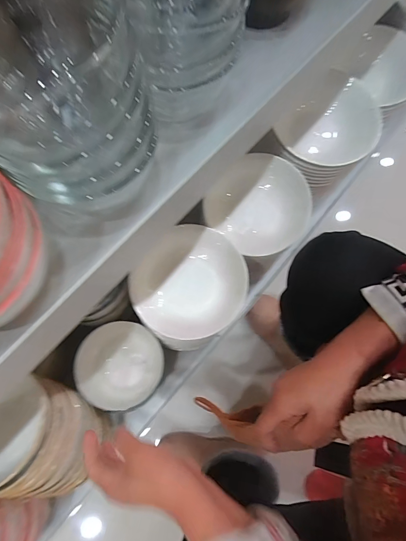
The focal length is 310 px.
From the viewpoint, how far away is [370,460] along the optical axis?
249mm

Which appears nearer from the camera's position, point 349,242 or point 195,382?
point 349,242

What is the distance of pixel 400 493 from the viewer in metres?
0.219

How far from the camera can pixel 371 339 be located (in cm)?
31.5

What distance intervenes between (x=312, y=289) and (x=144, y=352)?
1.084ft

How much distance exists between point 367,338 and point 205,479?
21.2 cm

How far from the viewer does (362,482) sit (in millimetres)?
252

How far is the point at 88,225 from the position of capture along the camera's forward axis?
32.0 cm

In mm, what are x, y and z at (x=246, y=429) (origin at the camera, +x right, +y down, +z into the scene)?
(51, 189, 366)

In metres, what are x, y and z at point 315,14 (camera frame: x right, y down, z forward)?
(0.150, -0.344, 0.444)

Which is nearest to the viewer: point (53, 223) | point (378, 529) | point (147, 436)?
point (378, 529)

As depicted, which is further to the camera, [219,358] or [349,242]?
[219,358]

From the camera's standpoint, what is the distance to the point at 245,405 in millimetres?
751

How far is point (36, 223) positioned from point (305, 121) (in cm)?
59.2

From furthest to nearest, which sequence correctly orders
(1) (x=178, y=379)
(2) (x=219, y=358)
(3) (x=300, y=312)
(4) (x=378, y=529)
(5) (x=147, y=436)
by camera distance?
(2) (x=219, y=358) > (5) (x=147, y=436) > (1) (x=178, y=379) > (3) (x=300, y=312) > (4) (x=378, y=529)

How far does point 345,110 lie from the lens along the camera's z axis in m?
0.621

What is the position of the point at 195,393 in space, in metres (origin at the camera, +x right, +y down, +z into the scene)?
(-0.019, 0.304, 0.761)

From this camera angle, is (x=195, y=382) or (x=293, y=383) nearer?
(x=293, y=383)

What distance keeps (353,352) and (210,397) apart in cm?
51.6

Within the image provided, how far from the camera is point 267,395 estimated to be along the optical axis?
2.490ft

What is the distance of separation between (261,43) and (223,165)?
166 mm

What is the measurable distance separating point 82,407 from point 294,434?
33.4 centimetres

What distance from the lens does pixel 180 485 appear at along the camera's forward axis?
282 millimetres
